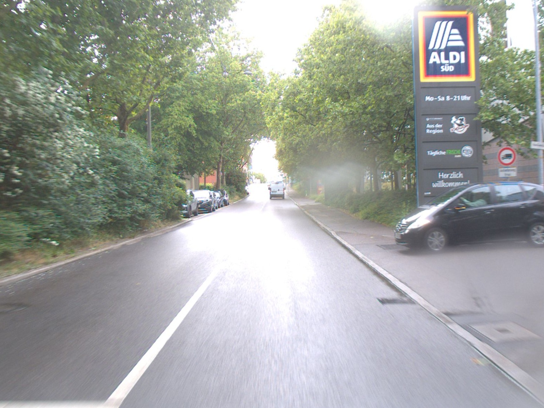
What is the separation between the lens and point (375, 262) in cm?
1316

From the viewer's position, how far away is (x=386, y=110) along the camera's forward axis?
85.4 ft

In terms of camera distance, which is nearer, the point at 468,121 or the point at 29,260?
the point at 29,260

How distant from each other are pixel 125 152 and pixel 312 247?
21.9 ft

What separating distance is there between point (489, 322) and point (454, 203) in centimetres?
726

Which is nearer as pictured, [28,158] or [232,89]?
[28,158]

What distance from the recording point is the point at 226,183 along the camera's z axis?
75952 mm

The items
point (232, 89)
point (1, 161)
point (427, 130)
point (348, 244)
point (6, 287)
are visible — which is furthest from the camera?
point (232, 89)

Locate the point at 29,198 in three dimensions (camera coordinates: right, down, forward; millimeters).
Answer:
(-5276, -115, 13293)

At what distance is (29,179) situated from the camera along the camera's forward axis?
42.3 feet

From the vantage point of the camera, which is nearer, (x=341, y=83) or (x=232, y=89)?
(x=341, y=83)

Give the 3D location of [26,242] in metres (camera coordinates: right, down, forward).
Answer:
(-4.75, 0.71, 11.81)

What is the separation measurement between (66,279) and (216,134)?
52550 millimetres

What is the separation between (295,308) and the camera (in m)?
8.11

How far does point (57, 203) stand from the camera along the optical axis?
44.3ft

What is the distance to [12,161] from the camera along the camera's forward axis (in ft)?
40.2

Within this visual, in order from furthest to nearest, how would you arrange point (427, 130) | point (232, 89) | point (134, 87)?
point (232, 89) > point (134, 87) > point (427, 130)

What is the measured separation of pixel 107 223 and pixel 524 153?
14.7 metres

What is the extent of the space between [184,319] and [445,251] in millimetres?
8194

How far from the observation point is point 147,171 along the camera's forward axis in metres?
20.2

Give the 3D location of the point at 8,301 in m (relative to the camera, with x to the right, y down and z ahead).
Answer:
(-3.71, 1.31, 8.63)

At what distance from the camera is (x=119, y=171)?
18494 millimetres

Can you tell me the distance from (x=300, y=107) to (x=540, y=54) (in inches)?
597
